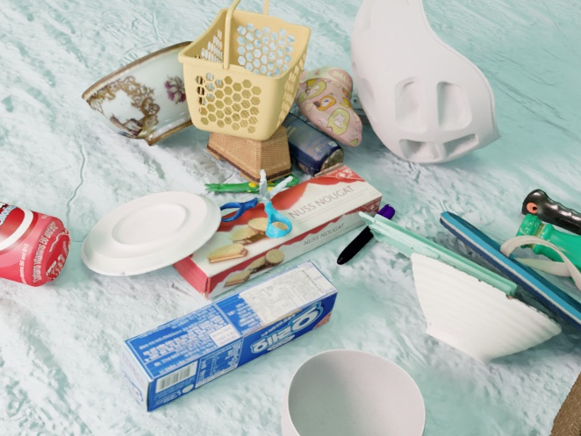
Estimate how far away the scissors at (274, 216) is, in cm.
93.6
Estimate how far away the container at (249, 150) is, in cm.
104.0
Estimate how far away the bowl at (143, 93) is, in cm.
102.8
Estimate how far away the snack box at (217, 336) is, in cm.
80.7
